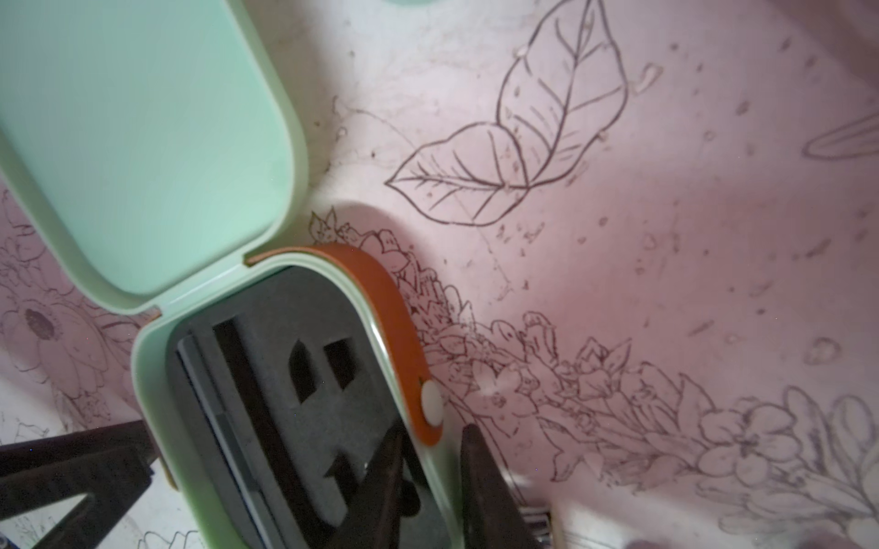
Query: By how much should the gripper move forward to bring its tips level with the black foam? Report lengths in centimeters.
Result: 1.1 centimetres.
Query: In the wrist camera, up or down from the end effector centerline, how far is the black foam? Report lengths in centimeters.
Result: Up by 0.8 centimetres.
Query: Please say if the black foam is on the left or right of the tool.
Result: Left.
